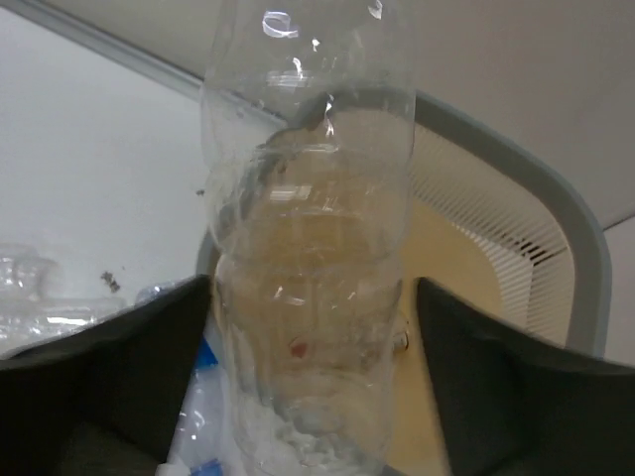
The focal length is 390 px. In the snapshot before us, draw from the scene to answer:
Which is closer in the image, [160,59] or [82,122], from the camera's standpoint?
[82,122]

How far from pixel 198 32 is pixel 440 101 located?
1.428ft

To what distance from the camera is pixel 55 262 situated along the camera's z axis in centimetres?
47.2

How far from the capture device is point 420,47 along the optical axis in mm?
461

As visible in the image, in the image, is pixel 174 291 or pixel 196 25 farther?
pixel 196 25

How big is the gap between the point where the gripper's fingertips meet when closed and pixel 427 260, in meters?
0.311

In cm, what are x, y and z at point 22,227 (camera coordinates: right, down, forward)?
(-37.9, -0.9, 47.9)

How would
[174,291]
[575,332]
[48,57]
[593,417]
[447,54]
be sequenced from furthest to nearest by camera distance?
[48,57] > [447,54] > [575,332] > [174,291] > [593,417]

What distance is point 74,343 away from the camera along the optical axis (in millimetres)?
82

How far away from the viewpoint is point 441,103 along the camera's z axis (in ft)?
1.001

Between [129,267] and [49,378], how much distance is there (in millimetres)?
472

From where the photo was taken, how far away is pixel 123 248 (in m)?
0.498

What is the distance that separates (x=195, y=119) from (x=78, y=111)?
16.5 cm

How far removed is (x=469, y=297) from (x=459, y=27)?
0.964ft

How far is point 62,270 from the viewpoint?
47.0 centimetres

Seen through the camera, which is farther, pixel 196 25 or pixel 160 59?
pixel 160 59

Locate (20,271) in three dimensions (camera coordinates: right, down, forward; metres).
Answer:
(-0.364, 0.043, 0.458)

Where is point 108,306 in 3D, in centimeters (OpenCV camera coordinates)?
(-26.2, 8.6, 46.5)

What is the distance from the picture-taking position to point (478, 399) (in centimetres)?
8.8

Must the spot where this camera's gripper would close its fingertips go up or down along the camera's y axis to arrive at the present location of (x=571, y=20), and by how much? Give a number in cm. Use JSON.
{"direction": "up", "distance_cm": 23.0}

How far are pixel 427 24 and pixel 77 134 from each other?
19.37 inches

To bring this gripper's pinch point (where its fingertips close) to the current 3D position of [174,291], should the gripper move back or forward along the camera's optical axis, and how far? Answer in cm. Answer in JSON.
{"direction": "back", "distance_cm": 2.6}

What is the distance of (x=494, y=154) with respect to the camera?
1.019 ft

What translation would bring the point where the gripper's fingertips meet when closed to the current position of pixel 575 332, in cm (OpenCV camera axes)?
(17.8, 4.8, 11.6)

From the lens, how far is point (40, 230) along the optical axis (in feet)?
1.584

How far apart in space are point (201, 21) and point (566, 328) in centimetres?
58.4

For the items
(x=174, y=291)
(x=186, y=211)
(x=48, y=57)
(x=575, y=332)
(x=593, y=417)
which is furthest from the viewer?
(x=48, y=57)
